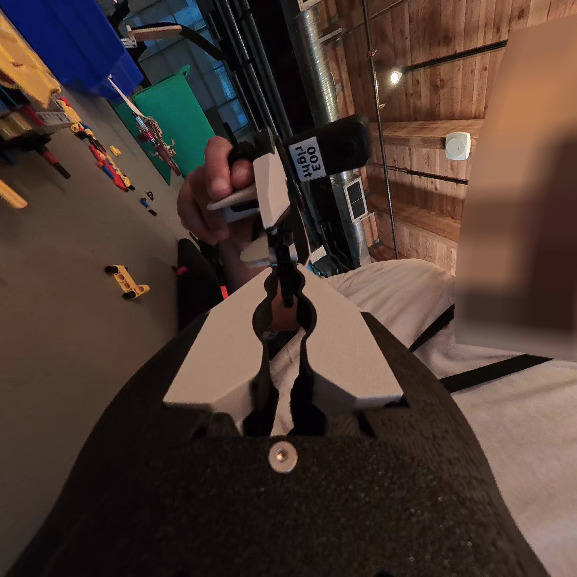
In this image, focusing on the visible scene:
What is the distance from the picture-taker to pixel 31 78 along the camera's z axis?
10.3 cm

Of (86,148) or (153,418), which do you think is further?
(86,148)

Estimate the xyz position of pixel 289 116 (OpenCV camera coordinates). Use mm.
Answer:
(28, -3510, 4948)

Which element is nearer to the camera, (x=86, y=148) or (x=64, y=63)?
(x=86, y=148)

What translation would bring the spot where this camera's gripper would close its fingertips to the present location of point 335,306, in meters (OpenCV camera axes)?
(0.019, 0.022, -0.054)

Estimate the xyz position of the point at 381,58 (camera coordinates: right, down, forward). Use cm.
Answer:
(116.9, -289.0, 304.1)

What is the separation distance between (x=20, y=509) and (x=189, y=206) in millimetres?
214

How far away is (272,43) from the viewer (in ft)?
14.002

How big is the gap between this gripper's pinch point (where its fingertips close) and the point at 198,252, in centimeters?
34.3

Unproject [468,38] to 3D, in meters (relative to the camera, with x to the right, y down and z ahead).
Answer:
(1.624, -2.263, 2.190)

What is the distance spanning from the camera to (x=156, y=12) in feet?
15.797

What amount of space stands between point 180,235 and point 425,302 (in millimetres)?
456

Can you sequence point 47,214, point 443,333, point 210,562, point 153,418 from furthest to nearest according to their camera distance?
point 443,333
point 47,214
point 153,418
point 210,562

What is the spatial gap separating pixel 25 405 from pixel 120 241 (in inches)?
7.24

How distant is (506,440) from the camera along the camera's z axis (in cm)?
22.2

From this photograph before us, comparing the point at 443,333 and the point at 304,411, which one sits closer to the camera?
the point at 304,411

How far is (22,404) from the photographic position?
94 millimetres

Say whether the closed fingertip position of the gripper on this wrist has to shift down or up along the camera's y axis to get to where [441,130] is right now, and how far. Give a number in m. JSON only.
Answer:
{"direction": "up", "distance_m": 1.687}

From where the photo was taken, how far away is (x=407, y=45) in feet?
8.799

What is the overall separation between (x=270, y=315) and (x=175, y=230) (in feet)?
1.422

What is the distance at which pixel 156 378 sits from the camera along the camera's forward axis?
69 millimetres

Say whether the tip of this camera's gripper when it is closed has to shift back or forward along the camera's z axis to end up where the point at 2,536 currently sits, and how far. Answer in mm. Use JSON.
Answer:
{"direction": "back", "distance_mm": 81}

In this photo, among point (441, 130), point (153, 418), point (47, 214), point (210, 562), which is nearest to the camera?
point (210, 562)

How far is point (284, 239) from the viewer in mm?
135

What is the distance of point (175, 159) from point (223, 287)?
3.586 ft

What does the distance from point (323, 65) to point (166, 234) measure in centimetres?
381.9

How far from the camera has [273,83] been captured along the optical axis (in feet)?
15.321
